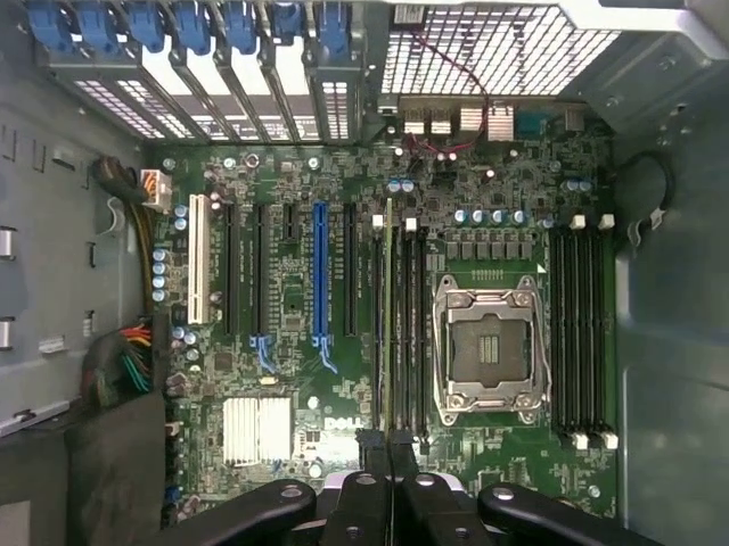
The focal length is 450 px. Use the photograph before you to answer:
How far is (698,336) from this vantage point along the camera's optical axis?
9.32 inches

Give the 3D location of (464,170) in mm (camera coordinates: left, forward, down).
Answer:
(-71, 316, -76)

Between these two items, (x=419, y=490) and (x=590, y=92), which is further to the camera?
(x=590, y=92)

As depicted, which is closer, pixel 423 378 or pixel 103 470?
pixel 103 470

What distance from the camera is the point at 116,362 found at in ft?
0.85

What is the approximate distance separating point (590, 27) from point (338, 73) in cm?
10.8

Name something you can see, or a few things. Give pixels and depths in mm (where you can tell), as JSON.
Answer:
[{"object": "ram", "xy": [388, 319]}, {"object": "processor socket", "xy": [490, 347], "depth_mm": 309}]

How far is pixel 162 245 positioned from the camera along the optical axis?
1.011ft

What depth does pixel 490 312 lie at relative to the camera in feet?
1.00

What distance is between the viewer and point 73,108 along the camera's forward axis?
0.23 m

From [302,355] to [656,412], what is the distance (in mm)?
228

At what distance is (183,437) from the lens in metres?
0.30

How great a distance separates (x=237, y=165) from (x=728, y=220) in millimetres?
287

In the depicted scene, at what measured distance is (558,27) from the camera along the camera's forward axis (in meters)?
0.20

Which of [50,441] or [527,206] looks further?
[527,206]

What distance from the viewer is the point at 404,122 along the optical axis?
0.30 metres

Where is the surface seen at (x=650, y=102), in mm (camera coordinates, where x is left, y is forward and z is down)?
(-151, 234, -93)

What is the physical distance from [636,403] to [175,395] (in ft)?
1.01
